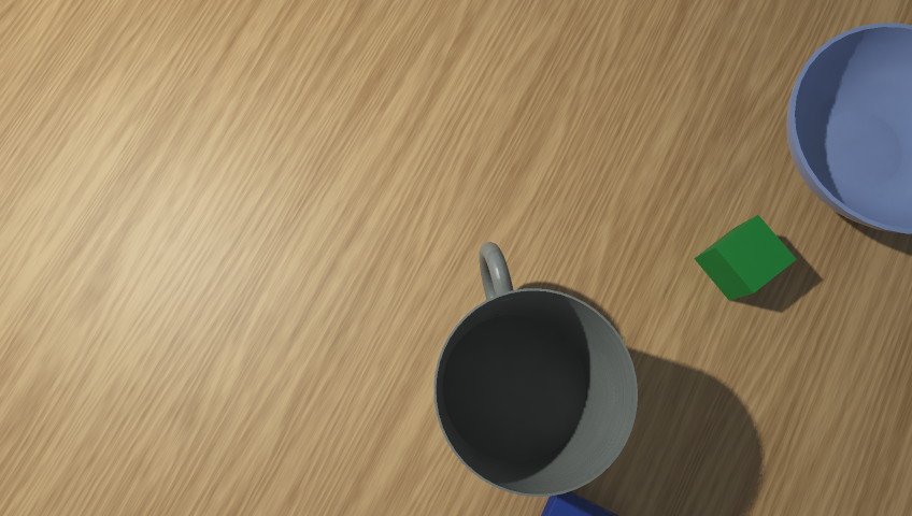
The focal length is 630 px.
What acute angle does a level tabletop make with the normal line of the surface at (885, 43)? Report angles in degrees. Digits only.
25
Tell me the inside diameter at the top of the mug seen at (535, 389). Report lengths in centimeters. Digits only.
9.6
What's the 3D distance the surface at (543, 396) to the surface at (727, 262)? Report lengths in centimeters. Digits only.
14.6
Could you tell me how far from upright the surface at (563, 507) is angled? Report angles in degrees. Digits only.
90
